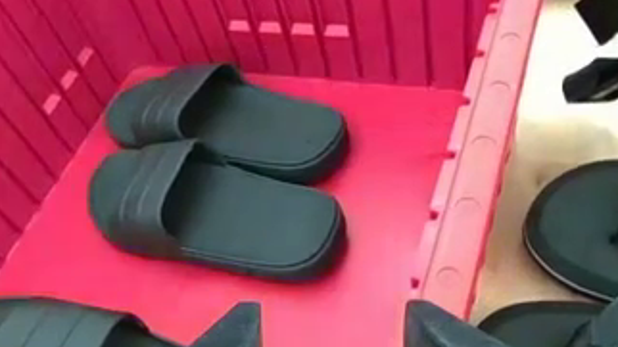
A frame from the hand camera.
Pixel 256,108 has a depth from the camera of 538 mm.
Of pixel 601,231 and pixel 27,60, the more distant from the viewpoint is pixel 27,60.
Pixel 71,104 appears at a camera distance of 588 mm.
